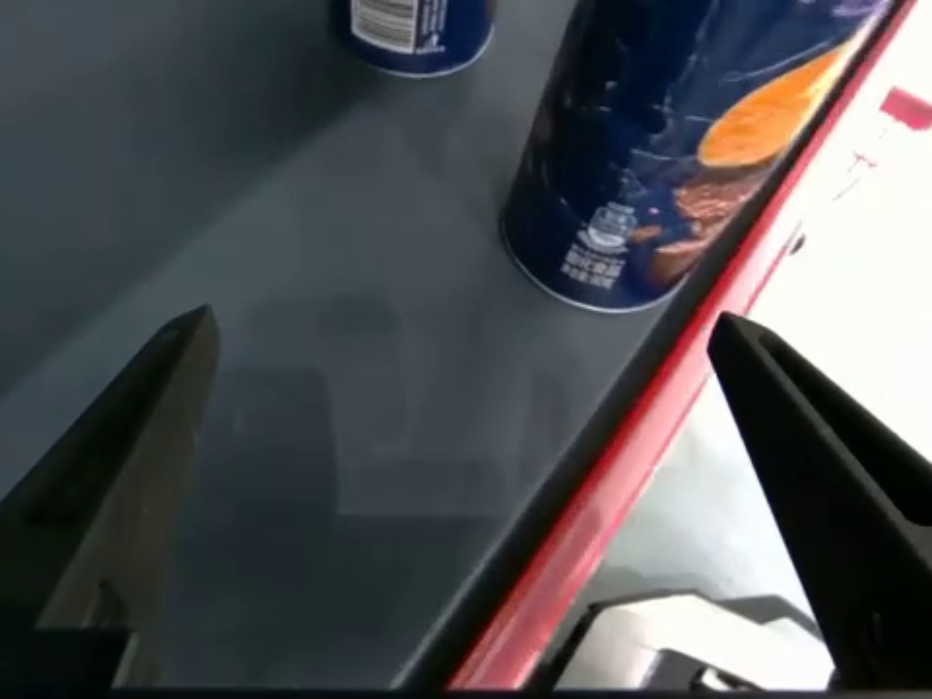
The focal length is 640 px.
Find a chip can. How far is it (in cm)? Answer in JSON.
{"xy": [690, 84], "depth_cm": 13.0}
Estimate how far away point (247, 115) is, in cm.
22.3
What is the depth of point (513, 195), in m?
0.20
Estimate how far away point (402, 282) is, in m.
0.20
